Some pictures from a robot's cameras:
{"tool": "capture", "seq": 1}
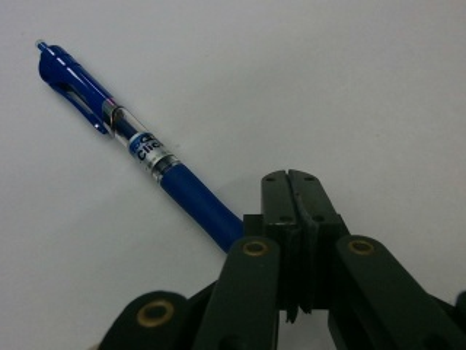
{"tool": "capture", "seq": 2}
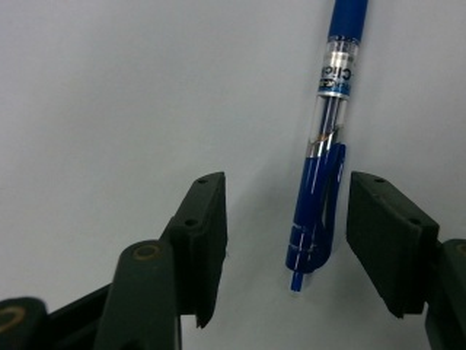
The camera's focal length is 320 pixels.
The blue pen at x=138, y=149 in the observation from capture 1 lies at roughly twelve centimetres from the camera.
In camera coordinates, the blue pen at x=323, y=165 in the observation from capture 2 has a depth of twelve centimetres.
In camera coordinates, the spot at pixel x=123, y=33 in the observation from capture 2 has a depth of fourteen centimetres.
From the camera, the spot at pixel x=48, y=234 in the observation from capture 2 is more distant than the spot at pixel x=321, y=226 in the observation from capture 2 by four centimetres.
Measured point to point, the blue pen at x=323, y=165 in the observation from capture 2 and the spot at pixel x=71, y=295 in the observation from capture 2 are thirteen centimetres apart.
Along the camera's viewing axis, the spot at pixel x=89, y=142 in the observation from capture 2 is fifteen centimetres out.
